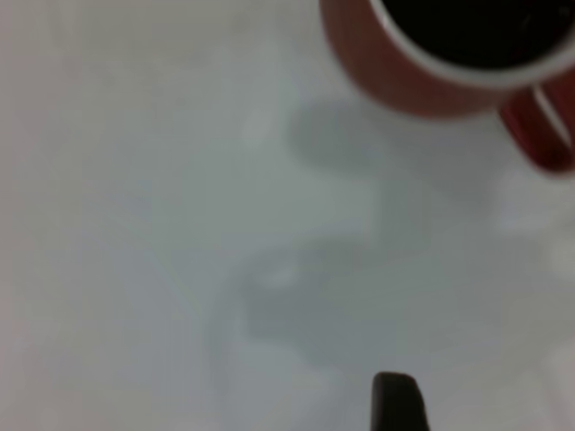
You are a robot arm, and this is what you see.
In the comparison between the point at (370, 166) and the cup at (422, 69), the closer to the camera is the cup at (422, 69).
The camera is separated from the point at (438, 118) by 28.7 cm.
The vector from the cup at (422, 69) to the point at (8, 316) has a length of 21.1 cm.
